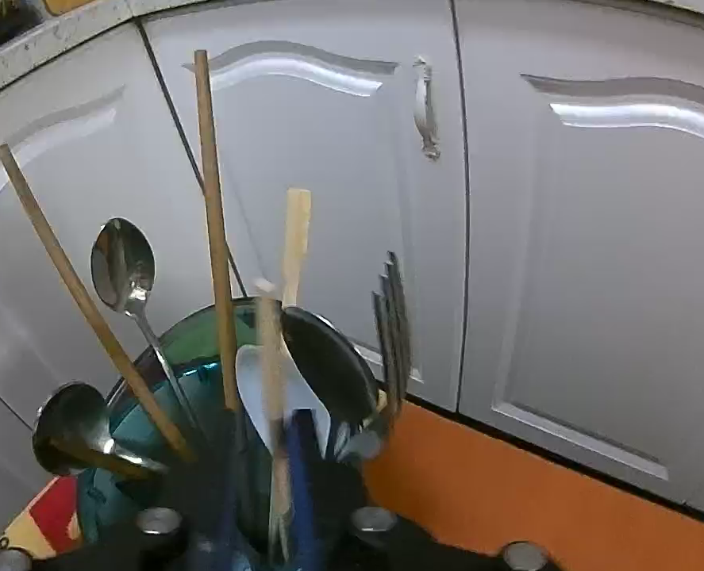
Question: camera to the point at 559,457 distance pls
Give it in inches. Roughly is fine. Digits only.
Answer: 28

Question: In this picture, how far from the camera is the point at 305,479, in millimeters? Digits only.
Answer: 97

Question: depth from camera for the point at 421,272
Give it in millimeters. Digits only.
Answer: 646

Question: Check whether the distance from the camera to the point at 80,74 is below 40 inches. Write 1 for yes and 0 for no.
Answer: 1

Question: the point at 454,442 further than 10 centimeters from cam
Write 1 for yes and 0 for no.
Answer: 1

